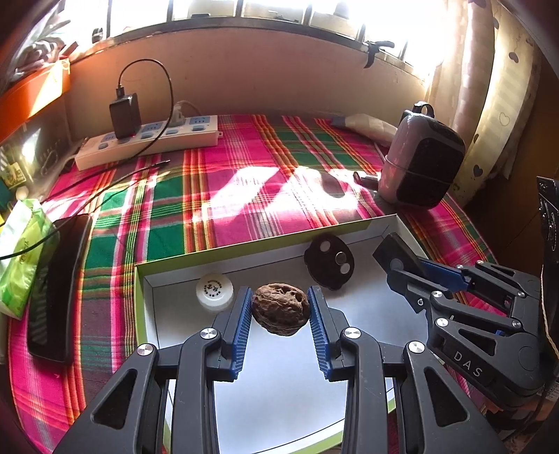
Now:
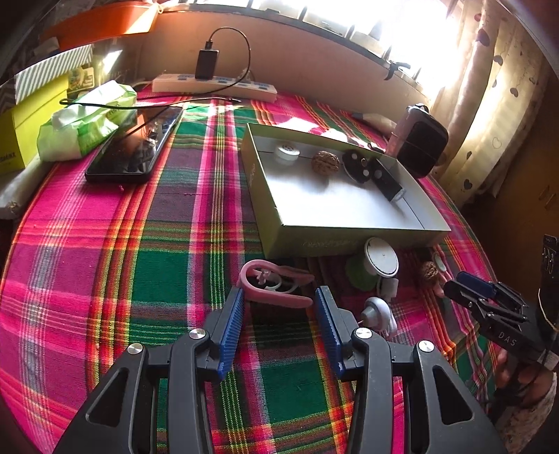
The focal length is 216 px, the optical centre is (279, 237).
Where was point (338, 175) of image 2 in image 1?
hidden
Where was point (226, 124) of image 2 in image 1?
[139, 227]
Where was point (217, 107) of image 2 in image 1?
[136, 187]
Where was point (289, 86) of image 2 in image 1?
[244, 103]
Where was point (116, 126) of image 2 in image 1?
[34, 266]
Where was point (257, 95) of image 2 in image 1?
[193, 142]
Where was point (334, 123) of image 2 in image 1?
[305, 150]
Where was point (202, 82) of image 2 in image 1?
[124, 145]
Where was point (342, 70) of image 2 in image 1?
[308, 67]
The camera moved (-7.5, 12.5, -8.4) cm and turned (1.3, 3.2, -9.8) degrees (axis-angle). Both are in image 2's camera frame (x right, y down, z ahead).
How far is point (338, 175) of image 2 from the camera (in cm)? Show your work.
In image 1: hidden, so can't triangulate
Estimated depth ≈ 25.5 cm
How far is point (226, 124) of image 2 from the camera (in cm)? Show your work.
In image 1: (139, 227)
Lens distortion: too large to triangulate
Estimated depth ≈ 26.0 cm
